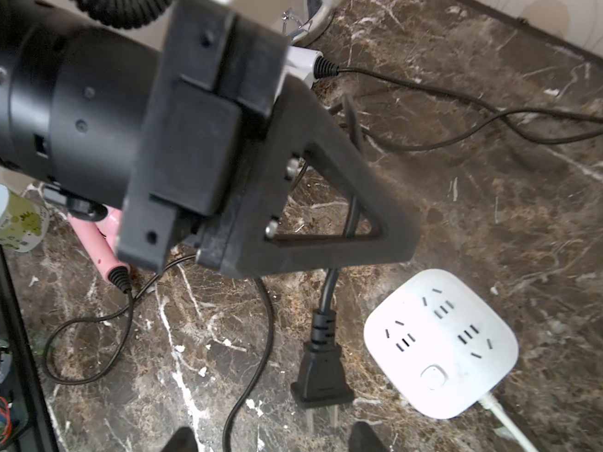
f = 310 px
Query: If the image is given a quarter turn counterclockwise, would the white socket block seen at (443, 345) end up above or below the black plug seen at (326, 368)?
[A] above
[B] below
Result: [A]
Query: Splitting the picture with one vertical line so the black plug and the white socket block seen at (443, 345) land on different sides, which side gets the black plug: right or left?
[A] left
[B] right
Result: [A]
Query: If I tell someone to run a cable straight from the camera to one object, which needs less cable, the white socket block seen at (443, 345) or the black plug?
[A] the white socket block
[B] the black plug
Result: [B]
